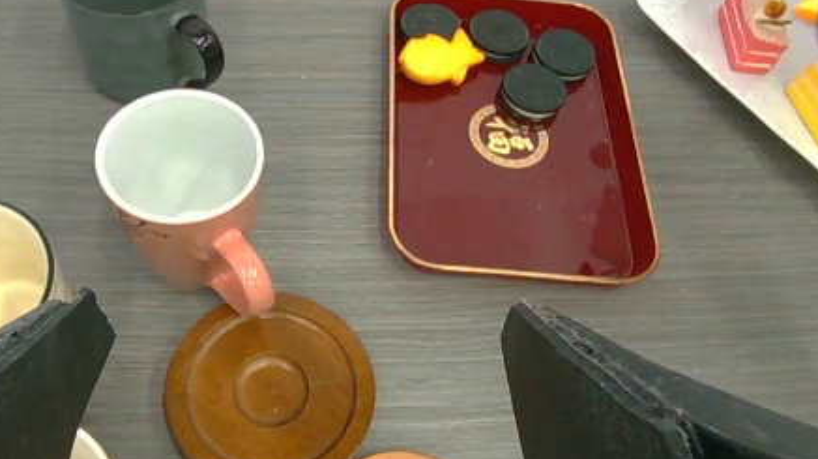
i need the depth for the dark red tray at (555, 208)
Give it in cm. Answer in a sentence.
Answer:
The camera is separated from the dark red tray at (555, 208) by 47.6 cm.
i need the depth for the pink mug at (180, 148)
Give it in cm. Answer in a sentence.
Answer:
The camera is separated from the pink mug at (180, 148) by 40.3 cm.
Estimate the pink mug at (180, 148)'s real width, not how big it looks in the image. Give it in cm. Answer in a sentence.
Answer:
From the image, the width of the pink mug at (180, 148) is estimated at 6.6 cm.
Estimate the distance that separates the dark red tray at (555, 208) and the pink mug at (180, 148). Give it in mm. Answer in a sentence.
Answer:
The real-world distance between the dark red tray at (555, 208) and the pink mug at (180, 148) is approximately 242 mm.
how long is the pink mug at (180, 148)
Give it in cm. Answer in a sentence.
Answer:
Lengthwise, the pink mug at (180, 148) comes in at around 10.9 cm.
